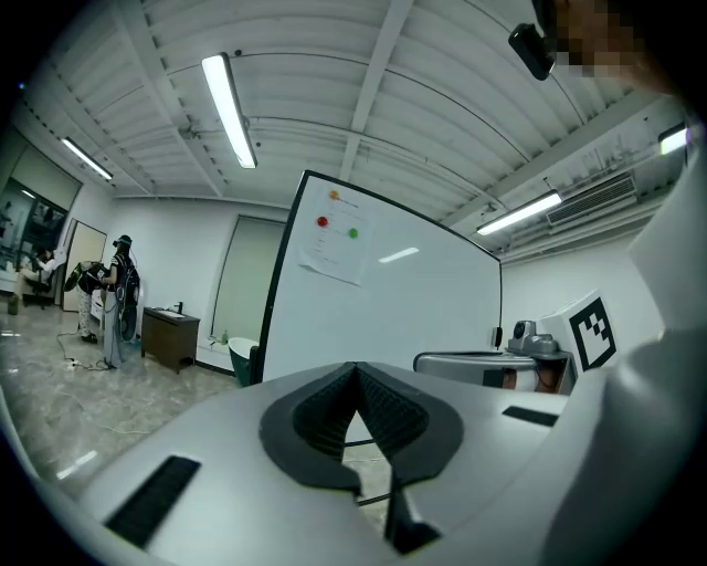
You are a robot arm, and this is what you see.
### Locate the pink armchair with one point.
This image doesn't seem to have a pink armchair in it.

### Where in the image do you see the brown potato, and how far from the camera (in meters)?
The camera can't see the brown potato from here.

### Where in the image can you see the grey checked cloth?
I don't see any grey checked cloth in this image.

